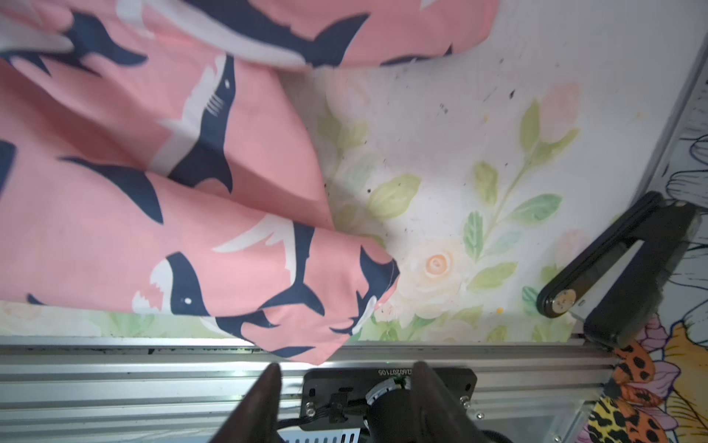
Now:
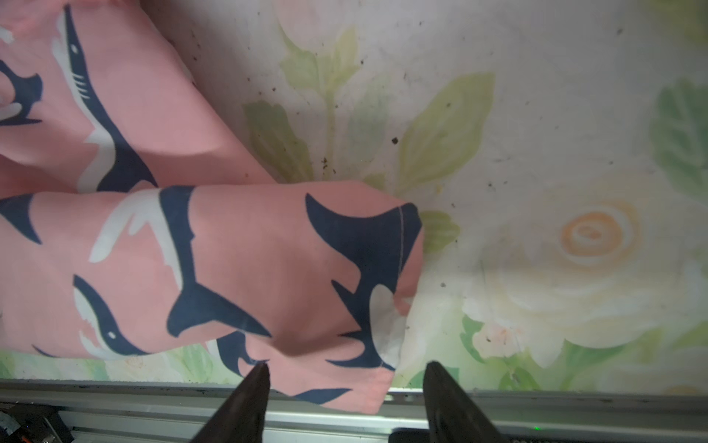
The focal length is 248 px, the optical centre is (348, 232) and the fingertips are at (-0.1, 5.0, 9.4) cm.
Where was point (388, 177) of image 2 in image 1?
[359, 208]
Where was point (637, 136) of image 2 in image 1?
[460, 227]
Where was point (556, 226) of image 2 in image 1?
[425, 257]
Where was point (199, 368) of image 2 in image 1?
[132, 323]
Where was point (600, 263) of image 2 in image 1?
[436, 278]
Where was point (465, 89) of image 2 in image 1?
[408, 180]
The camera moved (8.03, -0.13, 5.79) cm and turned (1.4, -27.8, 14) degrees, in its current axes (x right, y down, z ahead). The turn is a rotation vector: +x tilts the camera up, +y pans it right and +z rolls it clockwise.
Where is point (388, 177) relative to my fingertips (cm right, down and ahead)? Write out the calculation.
Same point in image 1: (359, 208)
Lens distortion: small
Without the rotation = (359, 208) rotated by (-1.4, 27.8, -14) degrees = (485, 192)
Shift in x = 485 - 388 = 97 px
Pixels from centre = 485 - 348 = 137 px
Depth = (focal length * move right - pixels from centre * move ahead) / shift = (248 * 8.03 - 137 * 5.79) / 97 = (1991.44 - 793.23) / 97 = 1198.21 / 97 = 12.4 cm
Right of the camera = (x - centre x) * depth / focal length = (388 - 348) * 12.4 / 248 = 2.0 cm
Down from the camera = (y - centre y) * depth / focal length = (177 - 232) * 12.4 / 248 = -2.8 cm
Offset = (right, down, depth) - fingertips = (2.0, -2.8, 12.4) - (-0.1, 5.0, 9.4) = (2.1, -7.8, 3.0) cm
Is that point where the fingertips would close? no
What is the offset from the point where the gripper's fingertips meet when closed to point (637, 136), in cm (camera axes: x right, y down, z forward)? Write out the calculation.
Same point in image 1: (460, 227)
Lens distortion: small, but non-square pixels can throw off triangulation
Depth by eye ~ 9.8 cm
Right of the camera ~ 11.4 cm
Down from the camera ~ -3.6 cm
Offset = (right, down, depth) - fingertips = (11.4, -3.6, 9.8) - (-0.1, 5.0, 9.4) = (11.5, -8.6, 0.4) cm
Is that point where the fingertips would close? no
